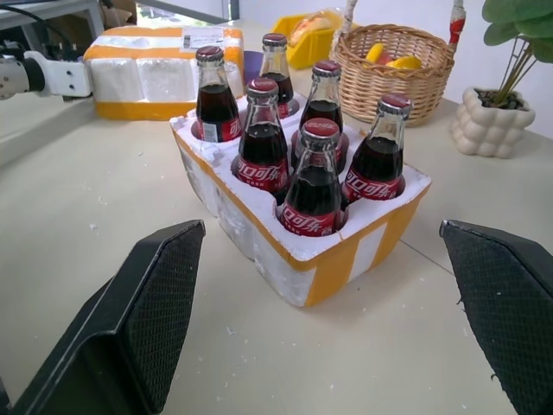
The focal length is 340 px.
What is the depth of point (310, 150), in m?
0.26
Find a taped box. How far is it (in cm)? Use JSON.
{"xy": [306, 268], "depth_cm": 27.8}
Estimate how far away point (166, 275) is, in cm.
7.2
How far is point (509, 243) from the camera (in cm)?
7.5
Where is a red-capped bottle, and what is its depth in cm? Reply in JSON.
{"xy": [219, 125], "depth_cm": 37.6}
